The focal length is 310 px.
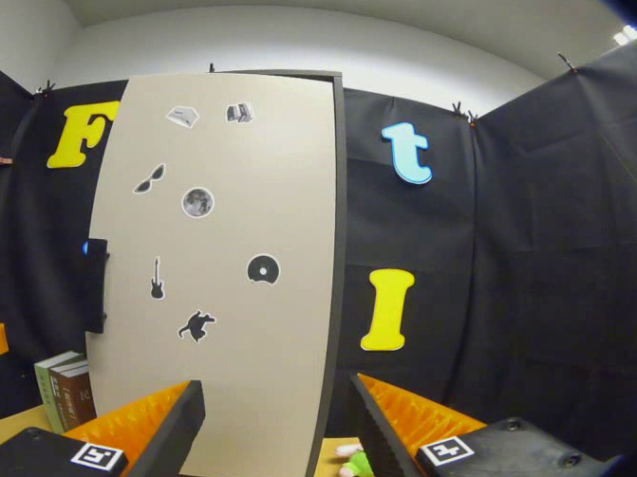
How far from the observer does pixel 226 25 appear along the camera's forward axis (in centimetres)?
97.8

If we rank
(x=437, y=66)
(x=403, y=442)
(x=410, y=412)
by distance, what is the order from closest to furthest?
(x=403, y=442)
(x=410, y=412)
(x=437, y=66)

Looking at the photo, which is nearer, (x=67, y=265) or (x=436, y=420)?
(x=436, y=420)

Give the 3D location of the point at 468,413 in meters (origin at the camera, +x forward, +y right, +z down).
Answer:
(0.761, 0.526, 0.637)

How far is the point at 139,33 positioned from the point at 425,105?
1308mm

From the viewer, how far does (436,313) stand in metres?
0.926

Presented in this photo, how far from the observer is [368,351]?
0.883 m

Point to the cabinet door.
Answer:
(219, 274)

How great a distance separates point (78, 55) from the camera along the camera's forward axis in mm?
827

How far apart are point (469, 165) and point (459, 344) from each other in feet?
2.322

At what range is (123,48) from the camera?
0.884 meters

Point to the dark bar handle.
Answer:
(95,285)

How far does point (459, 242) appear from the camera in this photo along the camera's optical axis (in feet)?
3.161

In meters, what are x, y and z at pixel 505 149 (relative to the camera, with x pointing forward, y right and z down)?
(0.839, 0.635, -0.330)

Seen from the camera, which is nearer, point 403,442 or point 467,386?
point 403,442

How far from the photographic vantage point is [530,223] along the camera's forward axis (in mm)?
740

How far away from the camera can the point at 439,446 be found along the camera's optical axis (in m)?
0.066

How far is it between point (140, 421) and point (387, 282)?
2.882 ft

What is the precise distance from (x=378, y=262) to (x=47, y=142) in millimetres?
1220
